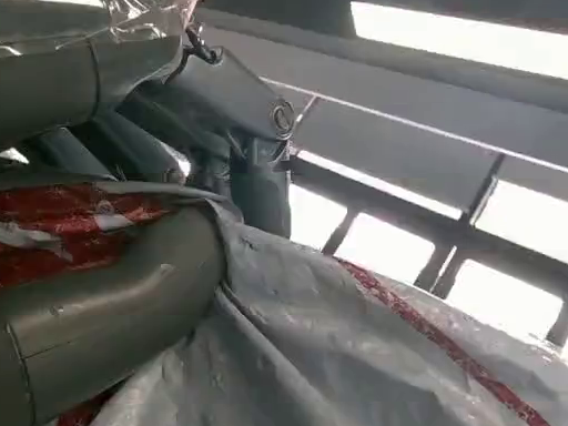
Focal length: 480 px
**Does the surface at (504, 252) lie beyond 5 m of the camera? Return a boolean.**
false

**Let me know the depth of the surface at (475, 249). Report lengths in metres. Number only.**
2.48

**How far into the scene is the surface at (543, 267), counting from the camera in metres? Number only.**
2.30

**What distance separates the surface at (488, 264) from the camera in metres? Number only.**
2.44

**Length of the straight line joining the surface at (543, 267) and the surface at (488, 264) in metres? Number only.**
0.24

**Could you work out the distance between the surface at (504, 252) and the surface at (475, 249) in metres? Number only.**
0.13

